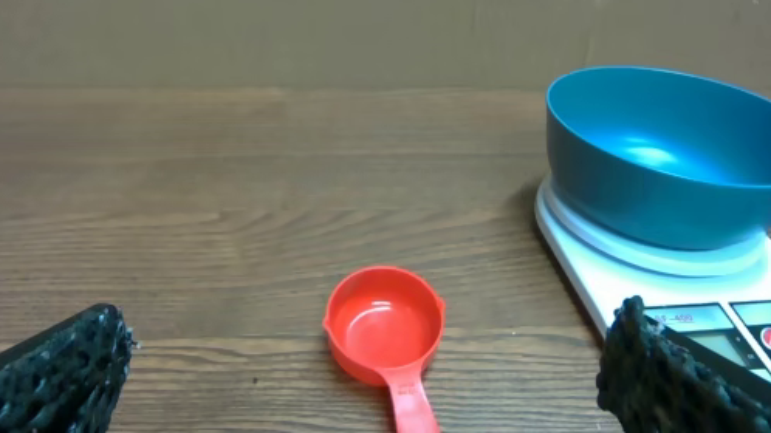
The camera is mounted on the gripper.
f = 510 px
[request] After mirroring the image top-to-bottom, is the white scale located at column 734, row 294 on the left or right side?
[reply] right
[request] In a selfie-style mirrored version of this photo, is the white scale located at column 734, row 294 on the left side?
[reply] yes
